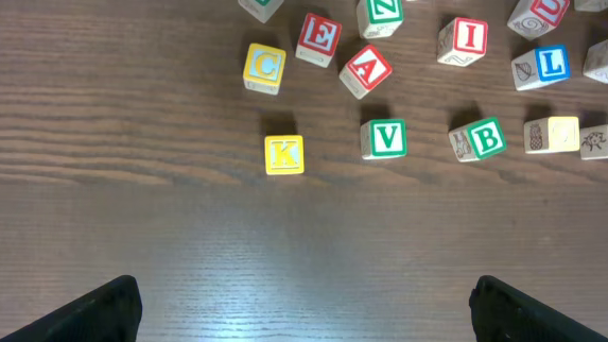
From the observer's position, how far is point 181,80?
0.30 meters

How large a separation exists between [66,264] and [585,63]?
0.51m

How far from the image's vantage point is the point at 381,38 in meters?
0.32

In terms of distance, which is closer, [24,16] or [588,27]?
[24,16]

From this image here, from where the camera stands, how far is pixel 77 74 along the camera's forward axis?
28.8 cm

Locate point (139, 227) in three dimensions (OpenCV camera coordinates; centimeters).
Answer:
(-13.9, 4.8, 28.9)

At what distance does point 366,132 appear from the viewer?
0.29m

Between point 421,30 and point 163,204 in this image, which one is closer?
point 163,204

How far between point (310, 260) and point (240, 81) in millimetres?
169

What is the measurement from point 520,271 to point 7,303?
1.477 ft

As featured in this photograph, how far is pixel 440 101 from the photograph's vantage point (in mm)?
322

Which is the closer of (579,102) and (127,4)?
(127,4)

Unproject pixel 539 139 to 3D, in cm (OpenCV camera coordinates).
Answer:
(21.3, -2.8, 31.0)

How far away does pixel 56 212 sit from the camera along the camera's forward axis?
0.927 feet

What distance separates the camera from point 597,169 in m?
0.34

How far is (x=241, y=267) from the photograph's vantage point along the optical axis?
0.30 metres

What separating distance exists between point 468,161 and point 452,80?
0.08 m

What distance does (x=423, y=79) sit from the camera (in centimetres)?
32.1

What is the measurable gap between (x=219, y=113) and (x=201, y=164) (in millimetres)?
47

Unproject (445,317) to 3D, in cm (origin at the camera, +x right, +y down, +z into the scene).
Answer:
(13.0, 13.5, 31.6)

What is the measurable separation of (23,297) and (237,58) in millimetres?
266
